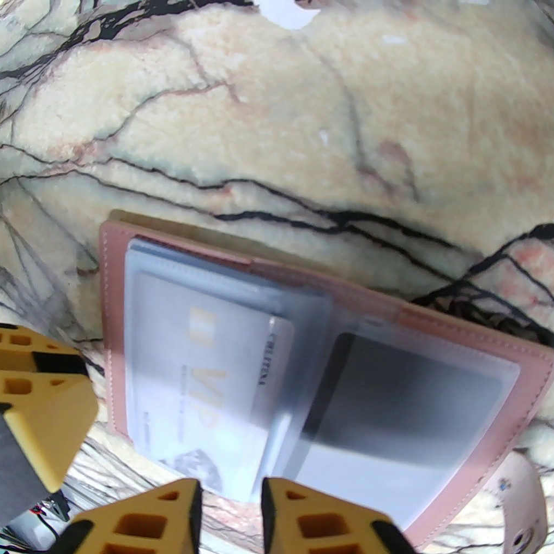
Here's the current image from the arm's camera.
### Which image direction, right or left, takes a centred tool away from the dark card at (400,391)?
Left.

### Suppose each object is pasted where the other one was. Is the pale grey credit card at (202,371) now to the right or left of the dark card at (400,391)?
Right.

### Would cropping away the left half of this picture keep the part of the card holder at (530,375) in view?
Yes.

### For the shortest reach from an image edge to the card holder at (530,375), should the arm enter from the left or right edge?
Right.

